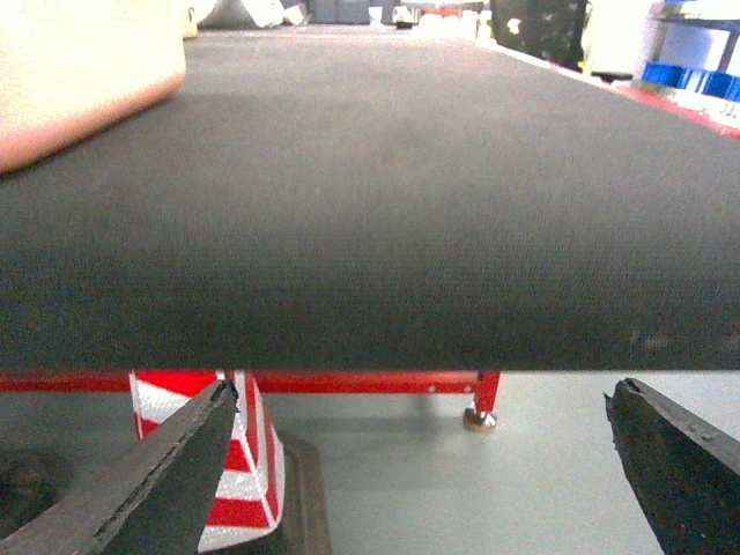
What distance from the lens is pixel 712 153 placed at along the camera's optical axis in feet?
0.96

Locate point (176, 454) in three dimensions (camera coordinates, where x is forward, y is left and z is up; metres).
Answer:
(0.079, 0.034, -0.029)

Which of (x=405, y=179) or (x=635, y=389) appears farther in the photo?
(x=405, y=179)

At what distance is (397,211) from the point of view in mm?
209

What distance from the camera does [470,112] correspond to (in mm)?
386

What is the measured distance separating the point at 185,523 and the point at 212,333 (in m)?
0.13

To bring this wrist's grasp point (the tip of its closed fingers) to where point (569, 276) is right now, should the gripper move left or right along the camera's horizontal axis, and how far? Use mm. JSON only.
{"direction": "right", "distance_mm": 74}

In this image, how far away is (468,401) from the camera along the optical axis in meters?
1.19

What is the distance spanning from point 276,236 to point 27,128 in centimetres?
15.2

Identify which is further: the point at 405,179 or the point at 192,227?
the point at 405,179

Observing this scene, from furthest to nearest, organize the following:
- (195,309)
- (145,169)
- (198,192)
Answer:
(145,169)
(198,192)
(195,309)

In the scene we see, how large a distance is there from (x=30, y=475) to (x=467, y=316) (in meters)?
1.09

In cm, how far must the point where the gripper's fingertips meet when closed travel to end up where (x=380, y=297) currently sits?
10.0

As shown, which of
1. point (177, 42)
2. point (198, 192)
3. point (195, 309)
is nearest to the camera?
point (195, 309)

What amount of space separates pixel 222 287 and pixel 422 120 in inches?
9.13

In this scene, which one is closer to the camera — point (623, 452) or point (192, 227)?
point (623, 452)

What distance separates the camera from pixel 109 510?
0.07 m

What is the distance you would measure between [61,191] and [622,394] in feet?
0.84

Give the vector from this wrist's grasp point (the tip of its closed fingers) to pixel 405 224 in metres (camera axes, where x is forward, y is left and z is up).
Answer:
(0.103, -0.003, 0.050)

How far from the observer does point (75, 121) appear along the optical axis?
0.901ft

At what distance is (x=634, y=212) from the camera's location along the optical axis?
0.688 ft

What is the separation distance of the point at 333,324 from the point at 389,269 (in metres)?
0.03

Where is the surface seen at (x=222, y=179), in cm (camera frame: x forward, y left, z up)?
(24.0, 8.0, 5.6)

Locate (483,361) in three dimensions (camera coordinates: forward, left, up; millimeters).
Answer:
(219, -51, -35)

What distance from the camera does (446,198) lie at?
0.718 feet

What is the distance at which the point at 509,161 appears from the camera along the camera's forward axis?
0.27m

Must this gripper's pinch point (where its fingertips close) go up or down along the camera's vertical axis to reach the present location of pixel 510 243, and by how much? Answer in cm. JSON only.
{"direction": "up", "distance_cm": 4.2}
